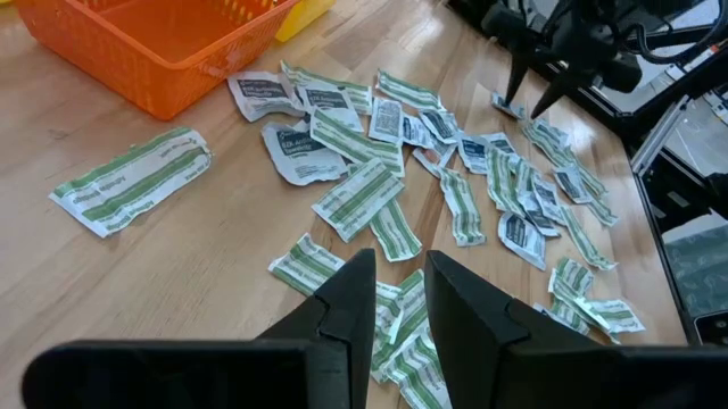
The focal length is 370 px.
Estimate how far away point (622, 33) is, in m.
0.39
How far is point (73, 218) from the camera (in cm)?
17.9
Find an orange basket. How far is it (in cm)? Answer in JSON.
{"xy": [178, 30], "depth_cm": 28.4}
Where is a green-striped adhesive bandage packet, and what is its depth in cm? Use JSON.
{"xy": [105, 198], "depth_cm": 19.2}
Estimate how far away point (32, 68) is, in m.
0.21
